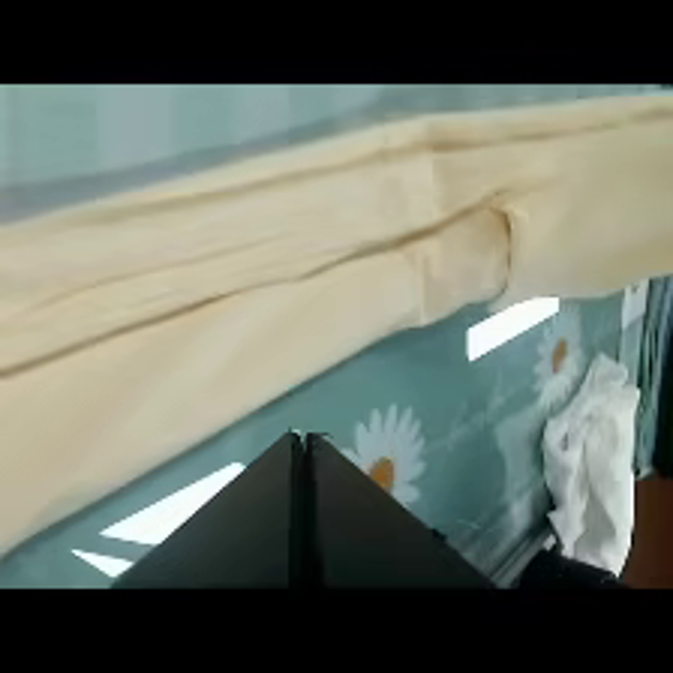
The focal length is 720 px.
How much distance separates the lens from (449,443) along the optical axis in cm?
57.5

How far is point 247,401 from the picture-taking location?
1.283 feet

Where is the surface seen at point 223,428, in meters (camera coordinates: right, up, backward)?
(-0.047, -0.042, -0.380)

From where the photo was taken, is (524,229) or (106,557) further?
(524,229)

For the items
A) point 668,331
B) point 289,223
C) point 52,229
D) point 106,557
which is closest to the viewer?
point 52,229

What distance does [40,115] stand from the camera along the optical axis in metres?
0.280

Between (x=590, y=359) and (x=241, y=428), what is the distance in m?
0.536

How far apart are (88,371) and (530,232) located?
1.326 feet

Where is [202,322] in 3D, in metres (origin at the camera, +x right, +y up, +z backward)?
(-0.055, 0.013, -0.358)

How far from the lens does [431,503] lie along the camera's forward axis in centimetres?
56.7

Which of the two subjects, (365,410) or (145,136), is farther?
(365,410)

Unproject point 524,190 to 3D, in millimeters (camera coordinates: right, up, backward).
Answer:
(170, 127, -582)

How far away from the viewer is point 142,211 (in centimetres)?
32.1

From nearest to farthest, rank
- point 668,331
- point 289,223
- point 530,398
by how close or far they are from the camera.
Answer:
point 289,223
point 530,398
point 668,331

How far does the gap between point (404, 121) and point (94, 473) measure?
0.282m

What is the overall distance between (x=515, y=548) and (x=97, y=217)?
1.836 feet

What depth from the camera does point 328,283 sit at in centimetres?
42.6

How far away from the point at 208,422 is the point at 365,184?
0.565ft

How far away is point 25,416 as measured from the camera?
0.966 feet

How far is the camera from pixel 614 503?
31.56 inches

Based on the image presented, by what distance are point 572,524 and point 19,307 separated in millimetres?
678

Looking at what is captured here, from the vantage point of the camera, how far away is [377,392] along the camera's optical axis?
485 mm
